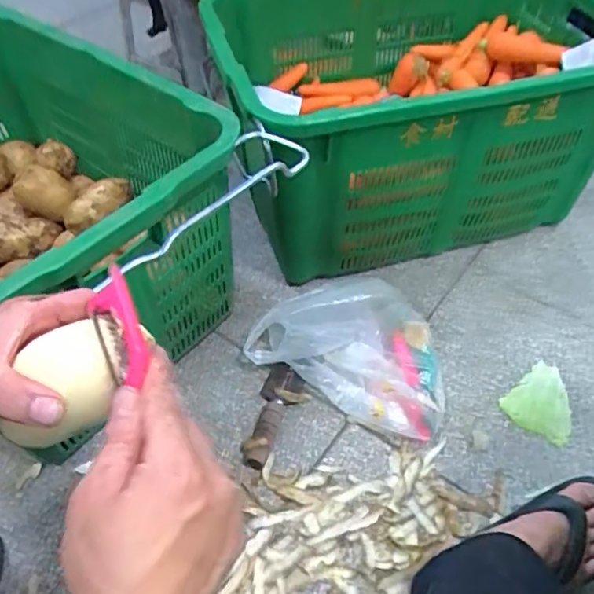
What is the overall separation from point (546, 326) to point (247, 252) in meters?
0.556

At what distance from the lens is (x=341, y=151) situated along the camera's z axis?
793 millimetres

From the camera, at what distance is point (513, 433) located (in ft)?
2.651

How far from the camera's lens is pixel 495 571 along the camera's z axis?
552mm

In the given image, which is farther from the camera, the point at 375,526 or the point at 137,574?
the point at 375,526

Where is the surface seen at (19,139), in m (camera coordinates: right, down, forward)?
(-0.564, -0.320, 1.114)

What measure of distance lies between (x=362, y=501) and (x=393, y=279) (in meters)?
0.416

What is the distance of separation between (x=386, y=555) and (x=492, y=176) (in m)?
0.599

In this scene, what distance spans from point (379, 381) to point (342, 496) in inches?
6.82

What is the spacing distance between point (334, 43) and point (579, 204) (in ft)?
2.162

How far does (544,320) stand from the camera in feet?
3.104

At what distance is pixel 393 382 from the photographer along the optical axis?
79.5 centimetres

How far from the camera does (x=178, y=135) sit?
0.798 metres

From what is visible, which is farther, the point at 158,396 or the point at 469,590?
the point at 469,590

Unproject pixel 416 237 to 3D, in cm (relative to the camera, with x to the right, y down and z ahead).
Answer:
(21.2, -10.5, 96.9)

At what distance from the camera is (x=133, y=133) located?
890 millimetres

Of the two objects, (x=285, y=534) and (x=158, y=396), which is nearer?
(x=158, y=396)

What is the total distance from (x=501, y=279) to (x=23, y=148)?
968 mm

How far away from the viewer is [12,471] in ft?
2.581

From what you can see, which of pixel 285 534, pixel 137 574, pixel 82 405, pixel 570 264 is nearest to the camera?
pixel 137 574

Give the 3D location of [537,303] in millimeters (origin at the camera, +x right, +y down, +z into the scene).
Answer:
(424, 12, 967)

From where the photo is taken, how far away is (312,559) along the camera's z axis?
0.698 m

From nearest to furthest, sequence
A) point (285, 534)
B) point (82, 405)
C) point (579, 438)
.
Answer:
point (82, 405) → point (285, 534) → point (579, 438)
